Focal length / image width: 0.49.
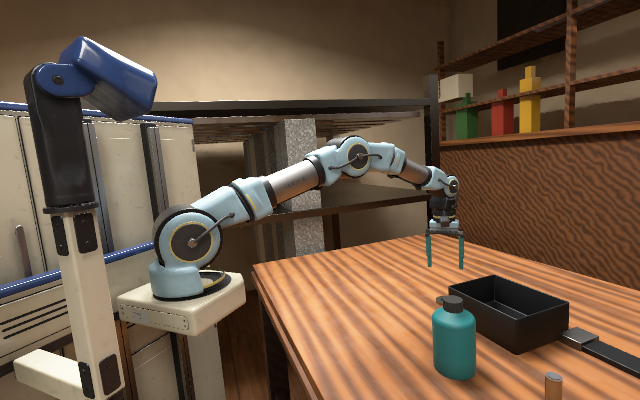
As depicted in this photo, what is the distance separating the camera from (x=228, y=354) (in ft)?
7.536

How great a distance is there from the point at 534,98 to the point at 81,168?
2.991 meters

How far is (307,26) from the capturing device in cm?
335.4

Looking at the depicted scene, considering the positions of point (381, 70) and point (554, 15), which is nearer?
point (554, 15)

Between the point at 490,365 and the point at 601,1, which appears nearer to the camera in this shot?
the point at 490,365

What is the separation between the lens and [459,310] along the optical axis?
679mm

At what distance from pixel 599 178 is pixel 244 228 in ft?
9.500

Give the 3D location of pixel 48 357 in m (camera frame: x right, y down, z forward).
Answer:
(-0.378, 0.219, 0.451)

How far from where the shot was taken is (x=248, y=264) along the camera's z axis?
3384 mm

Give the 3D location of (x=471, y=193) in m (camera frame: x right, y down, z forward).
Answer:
(1.453, -0.062, 3.110)

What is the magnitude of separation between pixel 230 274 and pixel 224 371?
5.794 feet

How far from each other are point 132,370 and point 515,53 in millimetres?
3580

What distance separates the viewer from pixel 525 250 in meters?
2.646

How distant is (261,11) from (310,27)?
51.3 centimetres

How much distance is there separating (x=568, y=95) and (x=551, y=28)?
0.567 m

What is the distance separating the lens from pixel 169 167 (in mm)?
791

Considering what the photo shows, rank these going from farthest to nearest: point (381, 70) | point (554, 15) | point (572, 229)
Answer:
point (381, 70), point (554, 15), point (572, 229)

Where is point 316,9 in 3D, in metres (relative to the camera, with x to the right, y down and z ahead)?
(-0.036, -1.979, 3.369)

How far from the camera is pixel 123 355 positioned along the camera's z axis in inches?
25.70

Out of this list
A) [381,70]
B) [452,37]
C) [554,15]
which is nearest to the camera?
[554,15]

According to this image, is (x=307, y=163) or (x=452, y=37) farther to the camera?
(x=452, y=37)

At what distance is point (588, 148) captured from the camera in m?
2.134

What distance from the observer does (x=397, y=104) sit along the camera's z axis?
1.785m
